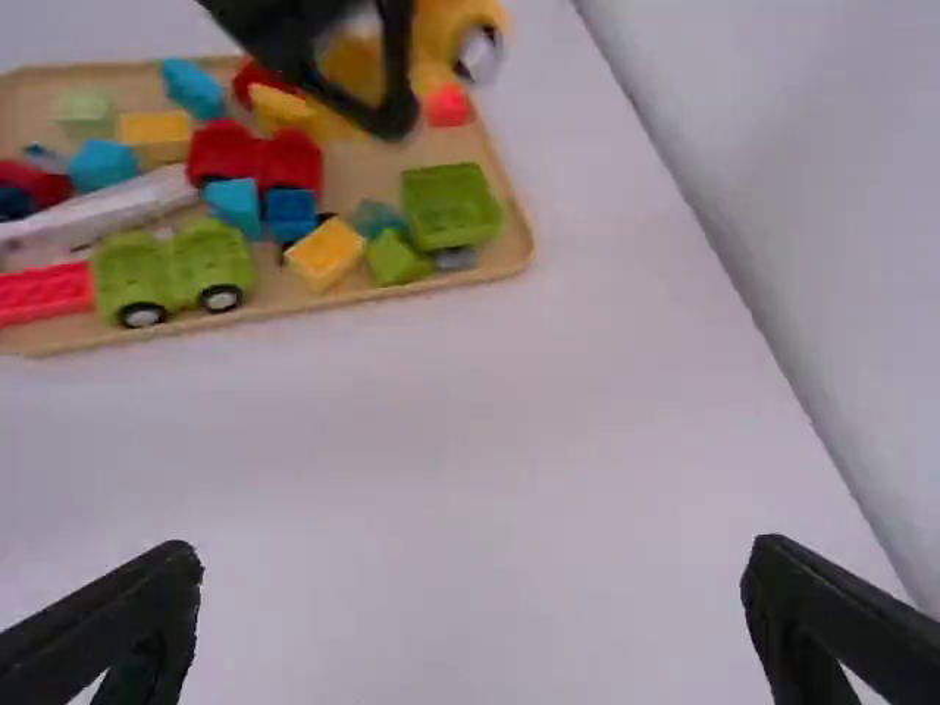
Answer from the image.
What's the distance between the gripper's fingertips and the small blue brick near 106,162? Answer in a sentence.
Right now, the small blue brick near 106,162 is 43.1 cm from the gripper tips.
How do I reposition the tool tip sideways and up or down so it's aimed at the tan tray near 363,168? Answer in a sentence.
To center the tan tray on the tool axis, the gripper moves 9.2 cm left and 0.8 cm up.
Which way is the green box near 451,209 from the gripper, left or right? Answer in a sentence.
Relative to my fingers, the green box near 451,209 is on my left.
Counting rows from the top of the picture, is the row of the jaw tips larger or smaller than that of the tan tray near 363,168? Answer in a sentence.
The row number is larger for the jaw tips.
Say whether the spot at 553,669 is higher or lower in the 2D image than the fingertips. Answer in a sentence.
The spot at 553,669 is lower in the 2D image.
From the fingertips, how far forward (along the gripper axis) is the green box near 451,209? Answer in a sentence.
The remaining forward travel before the fingers are even with the green box near 451,209 is 36.8 cm.
